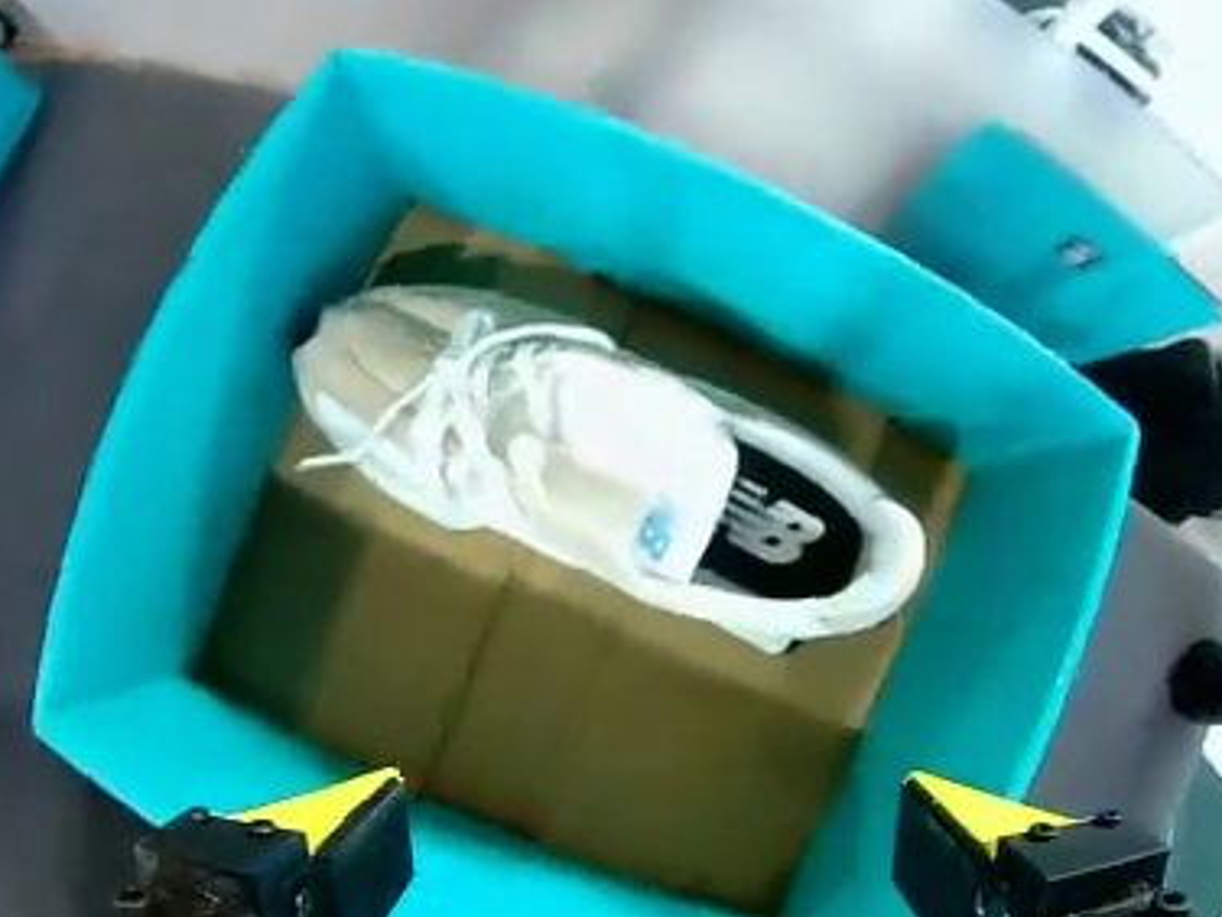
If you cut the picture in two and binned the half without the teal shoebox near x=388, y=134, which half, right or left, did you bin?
Right
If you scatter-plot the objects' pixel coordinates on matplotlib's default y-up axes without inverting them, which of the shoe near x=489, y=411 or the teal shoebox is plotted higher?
The shoe
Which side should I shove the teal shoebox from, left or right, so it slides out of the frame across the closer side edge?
Right
